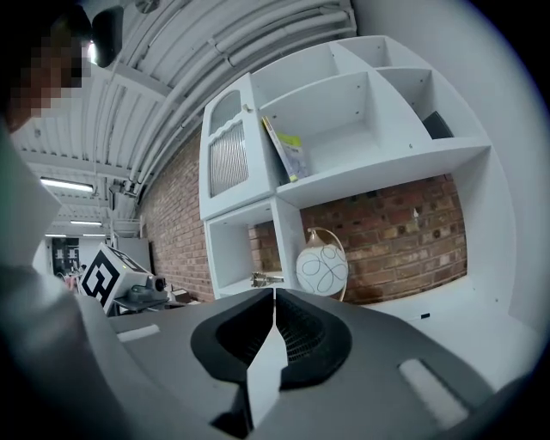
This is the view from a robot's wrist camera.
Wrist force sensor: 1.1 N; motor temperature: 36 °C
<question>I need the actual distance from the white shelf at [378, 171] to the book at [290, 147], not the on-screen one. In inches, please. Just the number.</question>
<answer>12</answer>
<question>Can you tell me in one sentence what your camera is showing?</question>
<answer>A gripper faces a white shelving unit with a few items on it, set against a brick wall in an indoor space with pipes along the ceiling.</answer>
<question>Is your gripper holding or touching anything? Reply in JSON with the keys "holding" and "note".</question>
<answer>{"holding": "unclear", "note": "a pale pointed shape shows between the black jaws, but it may just be the gap between them"}</answer>
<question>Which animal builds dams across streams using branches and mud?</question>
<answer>The beaver</answer>
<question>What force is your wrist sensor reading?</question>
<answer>1.1 N</answer>
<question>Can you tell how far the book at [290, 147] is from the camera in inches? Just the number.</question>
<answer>18</answer>
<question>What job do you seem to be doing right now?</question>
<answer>It isn't clear, but it may be arranging or picking up things at a shelving unit.</answer>
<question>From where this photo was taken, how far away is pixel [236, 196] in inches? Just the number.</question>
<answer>14</answer>
